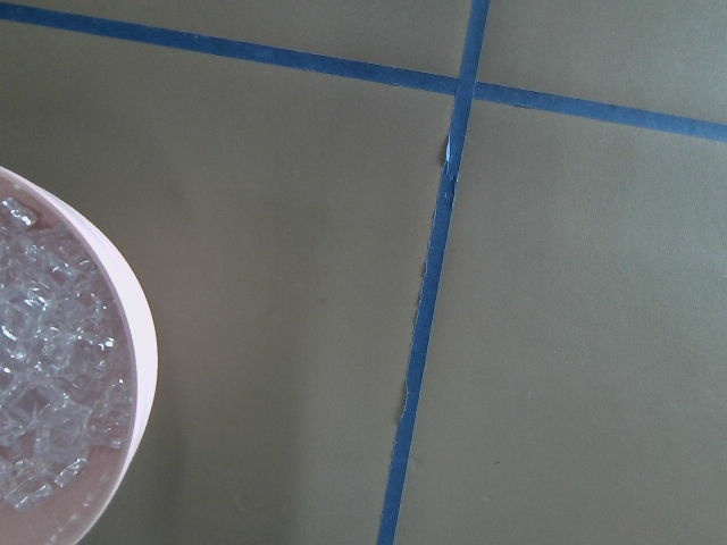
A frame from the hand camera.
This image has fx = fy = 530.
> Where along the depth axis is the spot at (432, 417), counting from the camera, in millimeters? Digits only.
325
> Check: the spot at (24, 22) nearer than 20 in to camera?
yes
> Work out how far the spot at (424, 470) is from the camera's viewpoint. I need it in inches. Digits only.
12.9
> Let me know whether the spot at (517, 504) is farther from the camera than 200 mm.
yes
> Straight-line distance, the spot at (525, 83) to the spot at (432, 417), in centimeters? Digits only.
21.0
